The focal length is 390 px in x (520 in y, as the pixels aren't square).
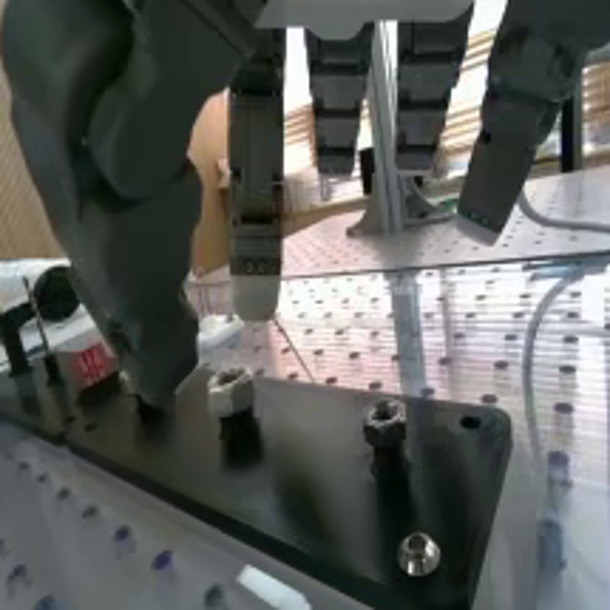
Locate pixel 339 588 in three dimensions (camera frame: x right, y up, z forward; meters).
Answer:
(0.009, -0.053, 0.096)

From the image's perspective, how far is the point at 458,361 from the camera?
17.9cm

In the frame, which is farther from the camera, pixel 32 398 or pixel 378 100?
pixel 378 100

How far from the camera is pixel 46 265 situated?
3.413 feet

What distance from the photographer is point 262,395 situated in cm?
18.0

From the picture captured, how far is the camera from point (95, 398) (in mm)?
230

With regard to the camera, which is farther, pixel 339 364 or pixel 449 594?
pixel 339 364

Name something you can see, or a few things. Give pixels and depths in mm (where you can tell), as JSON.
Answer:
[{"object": "smaller nut", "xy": [384, 424], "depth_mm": 112}, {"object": "larger nut", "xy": [231, 392], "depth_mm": 150}, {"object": "small metal ring", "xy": [421, 554]}]

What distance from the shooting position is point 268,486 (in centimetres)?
12.7

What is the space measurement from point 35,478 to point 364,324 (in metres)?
0.184

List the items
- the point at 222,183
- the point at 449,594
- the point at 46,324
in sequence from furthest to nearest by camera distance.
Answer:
the point at 222,183 > the point at 46,324 > the point at 449,594

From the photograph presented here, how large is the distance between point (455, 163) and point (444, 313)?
2.427 m

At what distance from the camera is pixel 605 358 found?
0.495ft

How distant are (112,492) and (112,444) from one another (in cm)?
2.4

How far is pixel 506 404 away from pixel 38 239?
2.774 meters

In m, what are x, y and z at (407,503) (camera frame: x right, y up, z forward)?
(0.028, -0.041, 0.107)

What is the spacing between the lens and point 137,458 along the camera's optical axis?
0.162m

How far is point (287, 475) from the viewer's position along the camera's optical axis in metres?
0.129
